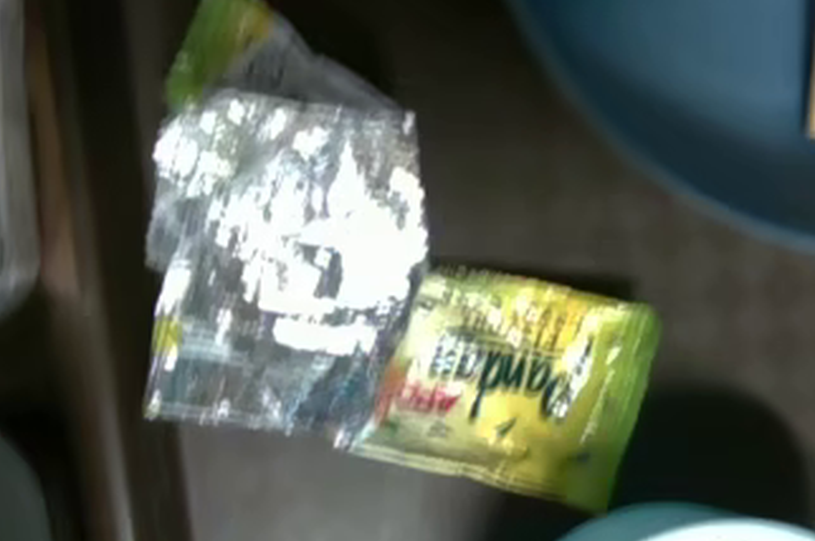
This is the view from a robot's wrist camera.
**How much jaw opening does the foil wrapper located at column 287, row 233 require (inches)?**
2.5

**Depth of the foil wrapper located at column 287, row 233 from the viewer (inches)?**
7.6

